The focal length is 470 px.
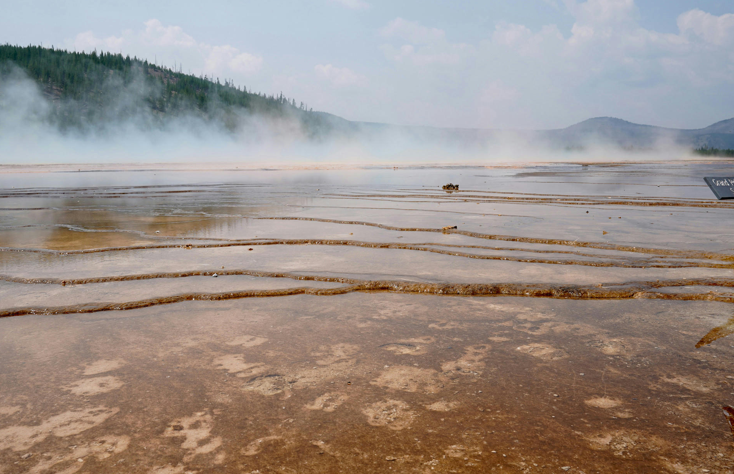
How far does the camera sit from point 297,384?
2252 millimetres

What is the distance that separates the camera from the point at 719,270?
455cm

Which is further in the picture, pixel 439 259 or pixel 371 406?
pixel 439 259

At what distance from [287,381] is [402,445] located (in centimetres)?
74

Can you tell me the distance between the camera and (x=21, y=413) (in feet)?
6.42

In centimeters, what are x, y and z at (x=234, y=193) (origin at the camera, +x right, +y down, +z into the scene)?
(-414, -136, 1438)

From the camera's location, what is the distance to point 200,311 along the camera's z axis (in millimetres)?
3401

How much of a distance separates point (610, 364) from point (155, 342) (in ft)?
8.35

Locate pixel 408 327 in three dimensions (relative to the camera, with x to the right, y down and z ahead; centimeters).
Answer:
(27, 58, 308)

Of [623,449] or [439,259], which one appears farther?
[439,259]

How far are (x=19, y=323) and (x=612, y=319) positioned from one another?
13.2ft

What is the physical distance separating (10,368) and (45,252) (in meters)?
3.67

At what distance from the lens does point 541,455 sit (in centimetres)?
172

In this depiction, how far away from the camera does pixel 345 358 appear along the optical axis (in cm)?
256

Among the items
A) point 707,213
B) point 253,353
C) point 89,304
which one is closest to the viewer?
point 253,353

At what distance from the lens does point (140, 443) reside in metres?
1.75

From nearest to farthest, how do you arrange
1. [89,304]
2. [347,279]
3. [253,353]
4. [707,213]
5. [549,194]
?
[253,353] → [89,304] → [347,279] → [707,213] → [549,194]

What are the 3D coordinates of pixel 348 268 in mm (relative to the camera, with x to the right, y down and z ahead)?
(-191, 309, 4587)

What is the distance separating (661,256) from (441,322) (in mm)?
3331

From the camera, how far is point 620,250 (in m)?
5.49

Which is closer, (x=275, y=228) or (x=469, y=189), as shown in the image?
(x=275, y=228)

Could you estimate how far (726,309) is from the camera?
3447 mm

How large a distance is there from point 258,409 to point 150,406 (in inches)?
19.3
